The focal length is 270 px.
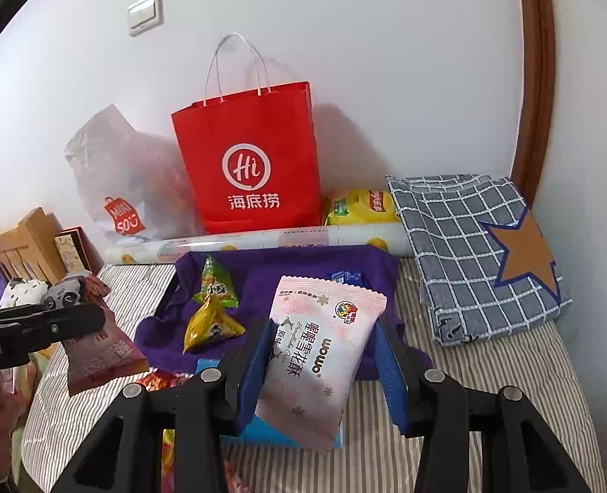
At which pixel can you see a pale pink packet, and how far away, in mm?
(317, 352), 105 mm

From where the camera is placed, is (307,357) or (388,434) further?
(388,434)

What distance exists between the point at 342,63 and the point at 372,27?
3.71 inches

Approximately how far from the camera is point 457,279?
0.33 meters

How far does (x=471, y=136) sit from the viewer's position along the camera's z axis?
45.3 centimetres

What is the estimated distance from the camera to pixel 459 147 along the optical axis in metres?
0.47

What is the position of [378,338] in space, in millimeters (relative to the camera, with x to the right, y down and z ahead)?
(31, 38, 106)

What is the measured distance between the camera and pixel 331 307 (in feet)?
0.38

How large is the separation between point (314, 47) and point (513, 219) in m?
0.47

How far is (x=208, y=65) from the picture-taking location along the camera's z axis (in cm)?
41.7

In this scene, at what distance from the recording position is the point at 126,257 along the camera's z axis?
0.48m

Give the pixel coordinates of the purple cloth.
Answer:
[282,272]

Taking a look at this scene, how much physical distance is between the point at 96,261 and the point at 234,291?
0.73 metres

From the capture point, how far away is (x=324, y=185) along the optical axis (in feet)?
1.83

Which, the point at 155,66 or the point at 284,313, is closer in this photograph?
the point at 284,313

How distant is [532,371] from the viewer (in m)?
0.23

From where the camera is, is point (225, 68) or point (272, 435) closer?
point (272, 435)

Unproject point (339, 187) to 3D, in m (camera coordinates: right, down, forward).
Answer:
(0.075, -0.125, 0.557)

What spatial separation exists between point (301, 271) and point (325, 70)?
1.190 ft
